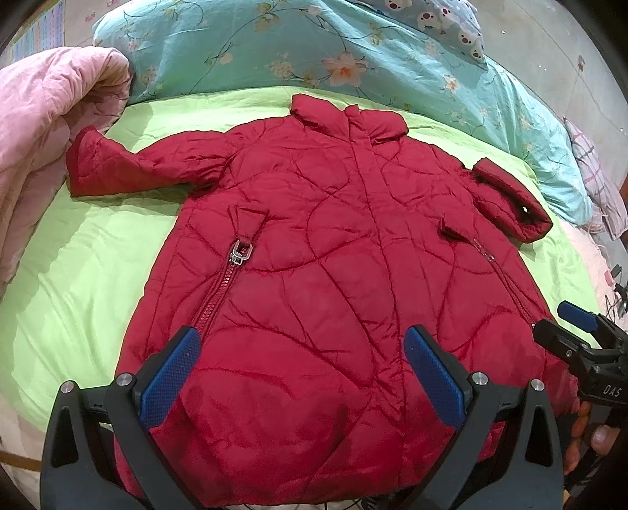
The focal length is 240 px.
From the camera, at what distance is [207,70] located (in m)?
0.428

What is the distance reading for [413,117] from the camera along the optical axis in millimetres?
539

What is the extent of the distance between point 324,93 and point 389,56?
8.33 inches

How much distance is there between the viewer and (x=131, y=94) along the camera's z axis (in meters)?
0.420

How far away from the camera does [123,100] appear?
0.378 meters

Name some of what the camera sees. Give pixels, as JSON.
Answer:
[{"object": "red coat", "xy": [314, 274]}]

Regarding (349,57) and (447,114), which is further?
(447,114)

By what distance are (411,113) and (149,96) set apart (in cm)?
72.4

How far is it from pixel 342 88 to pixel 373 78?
8.5cm

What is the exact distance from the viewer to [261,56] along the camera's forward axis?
42.0 cm

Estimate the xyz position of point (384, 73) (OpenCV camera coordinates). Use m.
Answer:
(0.211, -0.469, 0.462)

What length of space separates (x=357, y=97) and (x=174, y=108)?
47.2 centimetres

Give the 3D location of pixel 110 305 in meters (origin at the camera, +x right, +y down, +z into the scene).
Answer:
(-0.270, 0.068, 0.257)

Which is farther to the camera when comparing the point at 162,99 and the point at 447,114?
the point at 447,114

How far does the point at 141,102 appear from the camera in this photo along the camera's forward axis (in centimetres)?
45.3

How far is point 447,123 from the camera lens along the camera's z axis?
0.563 meters

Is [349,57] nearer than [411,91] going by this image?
Yes

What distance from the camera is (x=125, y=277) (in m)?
0.280
